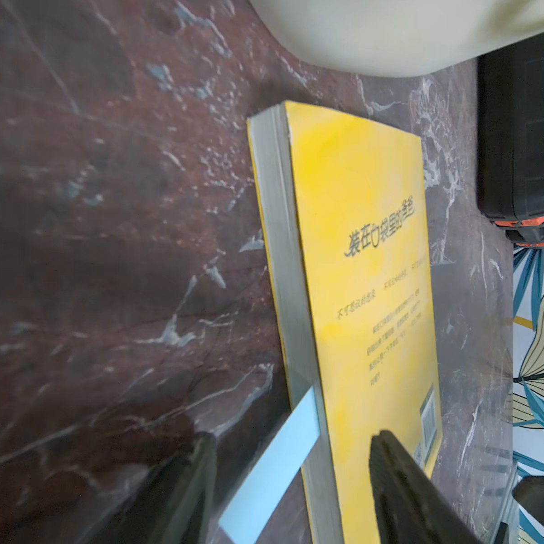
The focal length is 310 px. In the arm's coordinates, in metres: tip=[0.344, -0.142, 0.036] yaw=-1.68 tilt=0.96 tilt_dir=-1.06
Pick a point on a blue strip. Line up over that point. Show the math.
Blue strip: pixel (257, 497)
Spot straight below the gripper: (243, 420)
Error right in the picture ≈ -0.004 m
Error up in the picture ≈ -0.019 m
Picture right, in the arm's axes = (cos(yaw), sin(yaw)) = (cos(-1.68), sin(-1.68)) = (-0.109, -0.994)
Picture up, in the arm's axes = (-sin(yaw), cos(yaw)) = (0.994, -0.109)
Move = error right × picture right + error up × picture up = -0.004 × (-0.109, -0.994) + (-0.019) × (0.994, -0.109) = (-0.018, 0.006) m
Goal = tip + move = (0.344, -0.142) + (-0.018, 0.006) = (0.326, -0.136) m
Length of the move = √((-0.018)² + 0.006²) = 0.019 m
Lined up already (within 0.02 m)? 0.019 < 0.02, so yes
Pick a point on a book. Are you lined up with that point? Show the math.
Book: pixel (336, 165)
Spot straight below the gripper: (243, 420)
Error right in the picture ≈ 0.029 m
Error up in the picture ≈ 0.091 m
Picture right, in the arm's axes = (cos(yaw), sin(yaw)) = (cos(-1.68), sin(-1.68)) = (-0.109, -0.994)
Picture up, in the arm's axes = (-sin(yaw), cos(yaw)) = (0.994, -0.109)
Move = error right × picture right + error up × picture up = 0.029 × (-0.109, -0.994) + 0.091 × (0.994, -0.109) = (0.087, -0.039) m
Goal = tip + move = (0.344, -0.142) + (0.087, -0.039) = (0.431, -0.181) m
Length of the move = √(0.087² + (-0.039)²) = 0.095 m
Lined up (within 0.02 m)? 0.095 ≥ 0.02, so no
